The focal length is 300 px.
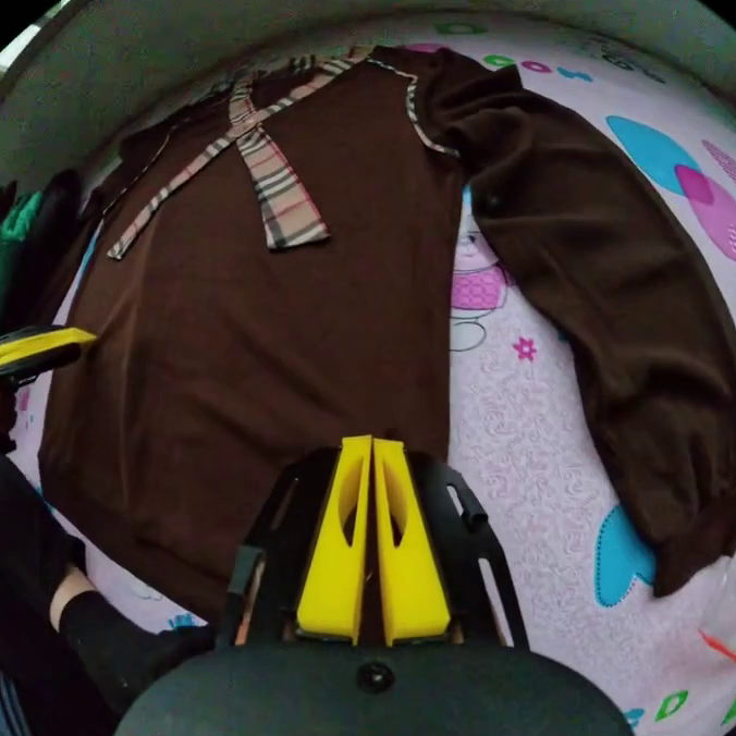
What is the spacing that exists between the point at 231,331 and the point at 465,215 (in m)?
0.185

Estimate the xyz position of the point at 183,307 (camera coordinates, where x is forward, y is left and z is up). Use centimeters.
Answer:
(23.3, 15.4, 5.7)

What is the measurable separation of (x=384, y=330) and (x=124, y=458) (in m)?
0.245

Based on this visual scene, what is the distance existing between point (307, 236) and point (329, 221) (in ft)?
0.065

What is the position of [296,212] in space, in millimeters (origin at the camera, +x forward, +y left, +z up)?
(232, 56, 126)

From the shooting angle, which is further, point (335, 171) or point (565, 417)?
point (335, 171)

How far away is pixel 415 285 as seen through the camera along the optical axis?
0.194 m

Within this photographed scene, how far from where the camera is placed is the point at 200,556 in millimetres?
173

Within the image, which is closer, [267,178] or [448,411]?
[448,411]

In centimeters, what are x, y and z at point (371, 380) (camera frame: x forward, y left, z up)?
(18.2, -0.2, -0.7)

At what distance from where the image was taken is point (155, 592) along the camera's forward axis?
0.589 ft

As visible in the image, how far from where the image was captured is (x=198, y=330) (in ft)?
0.727

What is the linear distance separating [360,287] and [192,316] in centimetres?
14.0

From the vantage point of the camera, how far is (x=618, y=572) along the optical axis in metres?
0.120

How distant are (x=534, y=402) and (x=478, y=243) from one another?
110 mm

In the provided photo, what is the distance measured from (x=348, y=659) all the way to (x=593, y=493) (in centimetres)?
17.4

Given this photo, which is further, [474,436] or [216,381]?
[216,381]

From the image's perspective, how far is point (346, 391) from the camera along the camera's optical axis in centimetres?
18.3

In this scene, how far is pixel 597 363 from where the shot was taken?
0.137 meters

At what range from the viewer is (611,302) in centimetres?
16.2

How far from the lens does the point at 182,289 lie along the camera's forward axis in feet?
0.785
